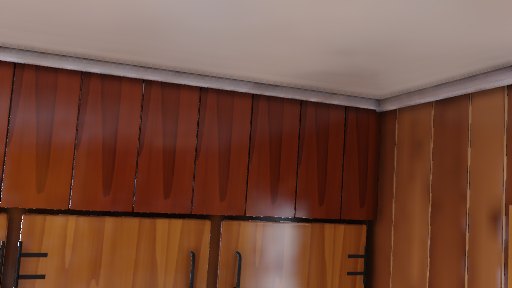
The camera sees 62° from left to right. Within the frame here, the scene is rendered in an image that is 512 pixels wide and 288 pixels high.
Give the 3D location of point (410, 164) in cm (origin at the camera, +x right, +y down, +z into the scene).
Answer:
(40.3, 5.4, 110.3)

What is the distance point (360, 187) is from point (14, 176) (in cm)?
87.6

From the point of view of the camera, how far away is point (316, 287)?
1.159m

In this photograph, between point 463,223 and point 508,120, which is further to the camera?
point 463,223

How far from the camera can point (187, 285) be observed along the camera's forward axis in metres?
1.048

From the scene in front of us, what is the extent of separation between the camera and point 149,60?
96.2 centimetres

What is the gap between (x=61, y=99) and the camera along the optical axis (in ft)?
3.177

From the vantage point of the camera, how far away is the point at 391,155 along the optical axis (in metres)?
1.182

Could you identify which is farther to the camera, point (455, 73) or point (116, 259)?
point (116, 259)

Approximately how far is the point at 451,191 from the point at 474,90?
0.758ft

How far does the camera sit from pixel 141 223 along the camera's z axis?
102.2 cm

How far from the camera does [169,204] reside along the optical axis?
3.388ft

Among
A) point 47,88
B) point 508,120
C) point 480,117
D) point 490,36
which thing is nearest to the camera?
point 490,36

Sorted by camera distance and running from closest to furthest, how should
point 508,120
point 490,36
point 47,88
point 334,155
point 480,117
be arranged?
point 490,36 → point 508,120 → point 480,117 → point 47,88 → point 334,155

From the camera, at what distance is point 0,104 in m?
0.928

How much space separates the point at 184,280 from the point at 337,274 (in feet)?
1.404

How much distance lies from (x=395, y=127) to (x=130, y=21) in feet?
2.540

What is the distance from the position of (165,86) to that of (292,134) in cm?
35.8

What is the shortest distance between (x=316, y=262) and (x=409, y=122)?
455 mm

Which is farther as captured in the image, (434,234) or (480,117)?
(434,234)

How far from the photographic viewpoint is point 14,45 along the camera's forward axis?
91.1 centimetres

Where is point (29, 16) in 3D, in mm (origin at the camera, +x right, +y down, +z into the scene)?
(-389, -219, 726)

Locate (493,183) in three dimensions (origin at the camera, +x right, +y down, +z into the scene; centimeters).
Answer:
(48.2, 8.0, 85.7)
